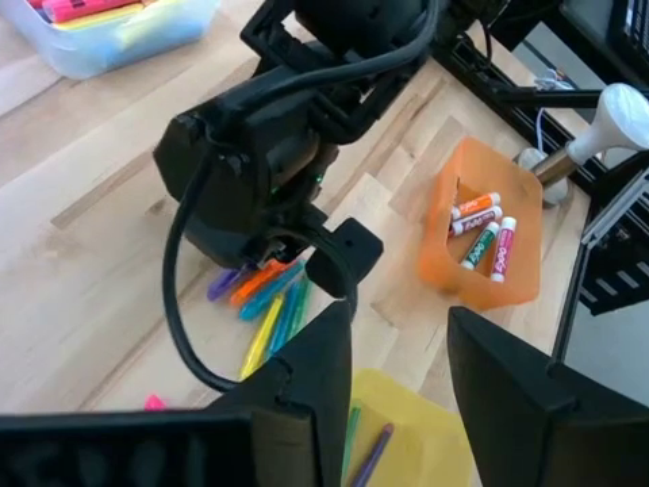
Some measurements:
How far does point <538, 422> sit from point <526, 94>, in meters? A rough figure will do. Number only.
0.72

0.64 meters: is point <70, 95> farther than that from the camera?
no

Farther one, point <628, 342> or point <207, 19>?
point <628, 342>

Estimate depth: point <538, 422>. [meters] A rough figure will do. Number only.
0.06

